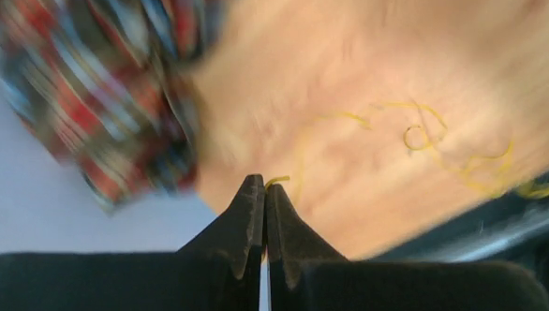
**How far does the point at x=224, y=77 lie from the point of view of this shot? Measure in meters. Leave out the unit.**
0.366

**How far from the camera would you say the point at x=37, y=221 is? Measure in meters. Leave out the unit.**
0.357

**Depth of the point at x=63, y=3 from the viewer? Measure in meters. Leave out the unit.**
0.298

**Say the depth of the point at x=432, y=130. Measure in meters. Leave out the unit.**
0.330

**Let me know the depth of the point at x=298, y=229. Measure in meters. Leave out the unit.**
0.097

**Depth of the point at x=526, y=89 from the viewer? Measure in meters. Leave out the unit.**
0.294

